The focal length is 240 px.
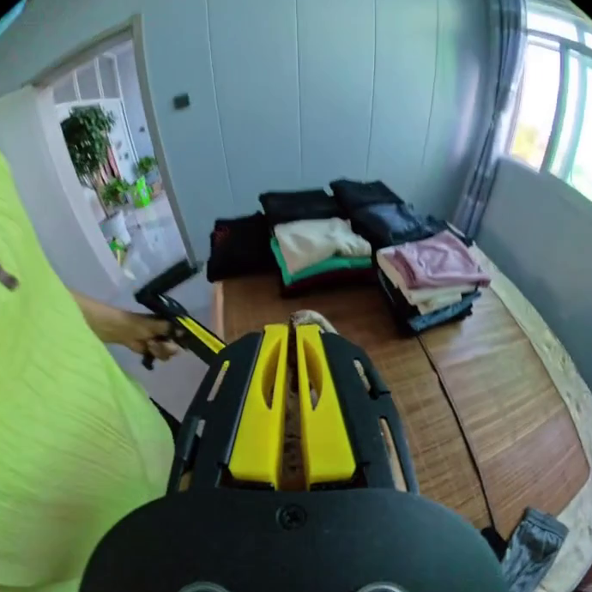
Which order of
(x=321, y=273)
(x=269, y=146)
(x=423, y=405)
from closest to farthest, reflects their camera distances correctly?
(x=423, y=405) → (x=321, y=273) → (x=269, y=146)

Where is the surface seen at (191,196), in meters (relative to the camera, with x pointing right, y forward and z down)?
(-0.925, 1.988, -0.923)

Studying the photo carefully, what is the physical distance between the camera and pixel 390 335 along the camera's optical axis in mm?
943

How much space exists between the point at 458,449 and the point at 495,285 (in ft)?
3.55

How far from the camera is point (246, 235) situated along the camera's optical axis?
1.30 meters

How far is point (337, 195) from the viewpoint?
1.35m

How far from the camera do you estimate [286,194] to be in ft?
4.52

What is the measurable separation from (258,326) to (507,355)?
3.836 ft

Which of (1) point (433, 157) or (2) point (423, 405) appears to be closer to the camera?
(2) point (423, 405)

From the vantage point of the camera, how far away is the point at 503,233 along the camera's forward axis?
1807 millimetres

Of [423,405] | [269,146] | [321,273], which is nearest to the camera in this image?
[423,405]

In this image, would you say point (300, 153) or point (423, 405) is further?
point (300, 153)

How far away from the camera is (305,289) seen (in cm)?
112.3

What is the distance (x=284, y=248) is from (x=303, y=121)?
1.40m

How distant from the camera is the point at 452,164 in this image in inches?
80.73

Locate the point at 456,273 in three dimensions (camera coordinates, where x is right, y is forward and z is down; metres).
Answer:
(0.601, 0.792, -0.105)

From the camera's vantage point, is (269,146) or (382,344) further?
(269,146)

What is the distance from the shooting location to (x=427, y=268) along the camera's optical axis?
819 mm

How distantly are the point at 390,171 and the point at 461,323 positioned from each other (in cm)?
176.7

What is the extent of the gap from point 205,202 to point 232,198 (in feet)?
0.83

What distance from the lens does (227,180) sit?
6.458 feet

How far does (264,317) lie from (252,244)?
1.425 feet

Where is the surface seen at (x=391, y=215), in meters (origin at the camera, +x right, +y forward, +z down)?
(0.465, 1.114, -0.406)
